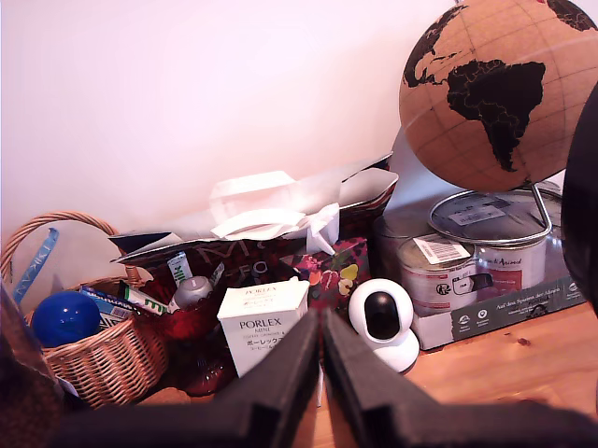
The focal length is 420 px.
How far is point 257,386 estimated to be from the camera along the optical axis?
0.086 metres

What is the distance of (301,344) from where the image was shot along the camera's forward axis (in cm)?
10.4

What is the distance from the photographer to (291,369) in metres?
0.092

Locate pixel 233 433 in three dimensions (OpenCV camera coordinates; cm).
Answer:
(-0.9, 2.7, 5.4)

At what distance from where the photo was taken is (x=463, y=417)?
0.055 metres

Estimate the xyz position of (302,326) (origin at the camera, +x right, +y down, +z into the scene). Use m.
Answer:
(0.000, 0.029, 0.116)

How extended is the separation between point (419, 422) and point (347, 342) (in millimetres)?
51

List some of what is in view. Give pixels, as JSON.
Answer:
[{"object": "white box", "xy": [263, 323]}, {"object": "basket", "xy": [103, 360]}, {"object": "globe", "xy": [494, 89]}]

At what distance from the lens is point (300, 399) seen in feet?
0.307

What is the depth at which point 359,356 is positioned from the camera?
0.097 metres

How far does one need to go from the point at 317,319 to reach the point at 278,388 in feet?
0.126

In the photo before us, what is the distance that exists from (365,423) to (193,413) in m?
0.030

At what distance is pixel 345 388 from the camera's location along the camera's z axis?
8.9cm

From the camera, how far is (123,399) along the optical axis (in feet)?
1.682
